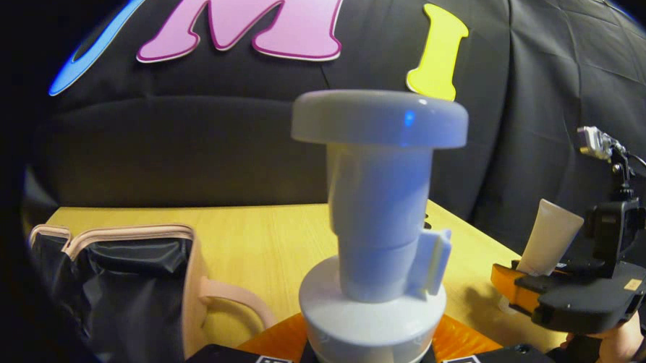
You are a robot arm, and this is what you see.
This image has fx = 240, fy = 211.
Operator: Camera distance of the spot at (534, 337)?
Robot: Roughly 13.1 cm
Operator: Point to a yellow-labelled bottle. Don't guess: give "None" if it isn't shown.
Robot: None
Operator: Looking at this photo, what's the depth of the wooden table at (255, 253)? Don't guess: give "None" if it isn't shown.
Robot: Roughly 33.0 cm
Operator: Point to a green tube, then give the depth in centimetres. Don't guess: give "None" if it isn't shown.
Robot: None
Operator: Of the tube at (547, 235) and the spot at (473, 210), which has the smaller depth? Don't guess: give "None" if it isn't shown.
Robot: The tube at (547, 235)
Operator: How far away from the viewer does the spot at (494, 155) sit?
Robot: Roughly 60.4 cm
